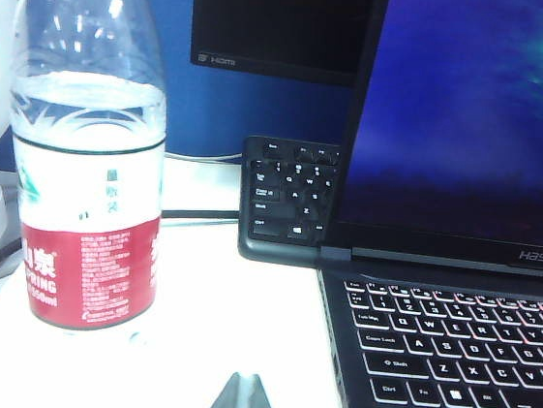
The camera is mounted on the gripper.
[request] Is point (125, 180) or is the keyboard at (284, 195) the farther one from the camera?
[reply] keyboard at (284, 195)
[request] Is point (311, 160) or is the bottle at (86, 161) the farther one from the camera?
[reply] point (311, 160)
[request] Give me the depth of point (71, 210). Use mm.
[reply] 191
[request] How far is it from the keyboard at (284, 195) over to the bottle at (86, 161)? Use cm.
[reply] 22.8
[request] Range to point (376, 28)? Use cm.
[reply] 27.4
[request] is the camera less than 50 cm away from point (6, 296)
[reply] yes
